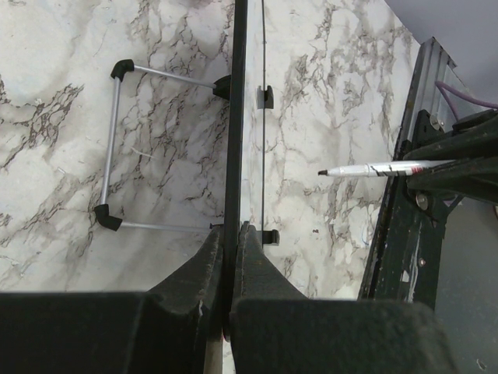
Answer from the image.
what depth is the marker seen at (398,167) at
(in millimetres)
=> About 234 mm from the camera.
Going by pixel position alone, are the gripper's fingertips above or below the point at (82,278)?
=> In the frame, the gripper's fingertips are above the point at (82,278).
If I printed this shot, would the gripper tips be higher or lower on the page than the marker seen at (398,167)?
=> In the shot, the gripper tips appear lower than the marker seen at (398,167).
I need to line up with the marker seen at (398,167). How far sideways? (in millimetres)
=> 112 mm right, approximately.
